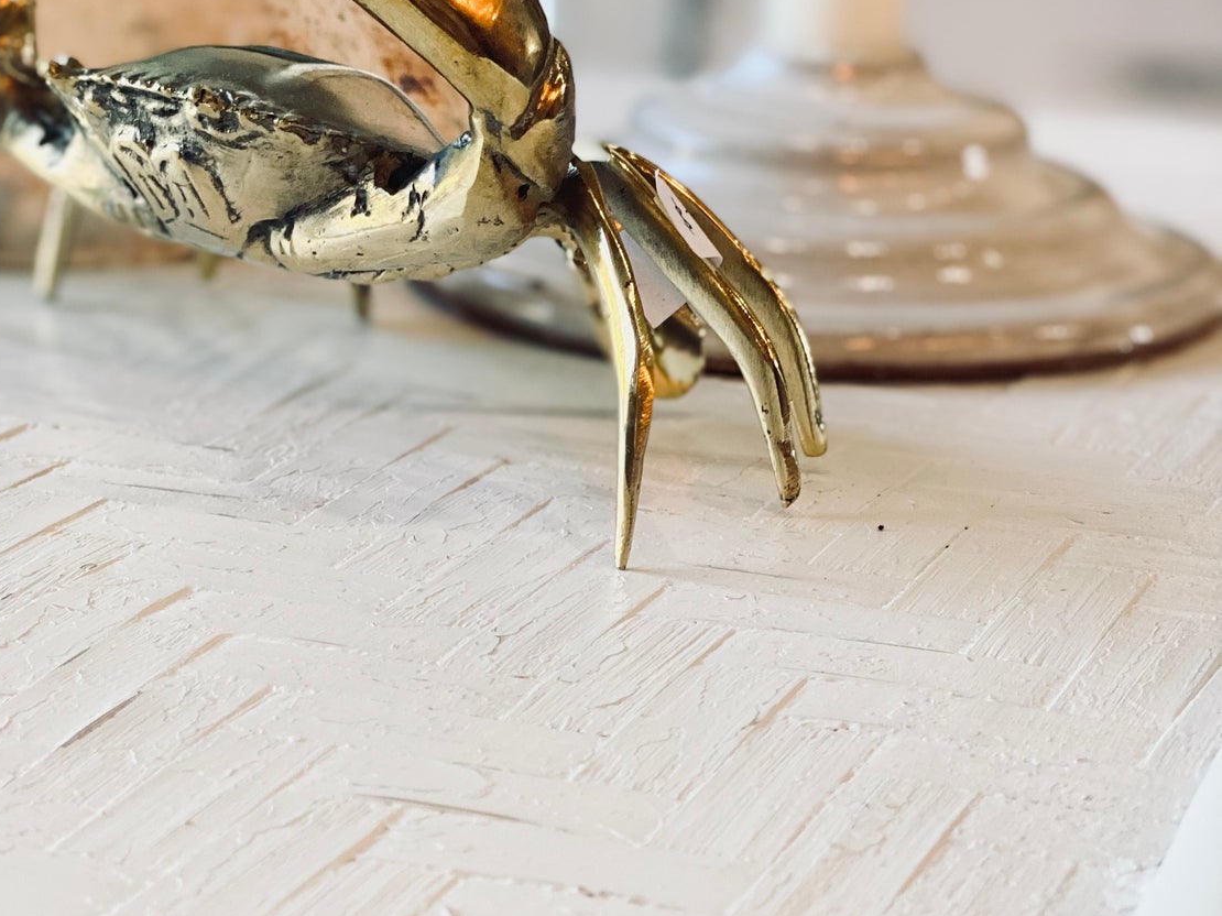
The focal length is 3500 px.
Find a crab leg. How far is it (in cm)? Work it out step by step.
Pixel: (618, 333)
Edge pixels: (585, 163), (622, 570)
Apparent span = √((622 - 585)² + (570 - 163)²) = 409 px
Physical span ≈ 6.2 cm
Distance from the camera = focal length · physical span / apparent span = 3500 · 6.2 / 409 = 53.1 cm
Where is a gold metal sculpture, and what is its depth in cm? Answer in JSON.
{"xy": [331, 119], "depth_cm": 53.1}
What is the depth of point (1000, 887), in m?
0.438
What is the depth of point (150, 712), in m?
0.474
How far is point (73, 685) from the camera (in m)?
0.482
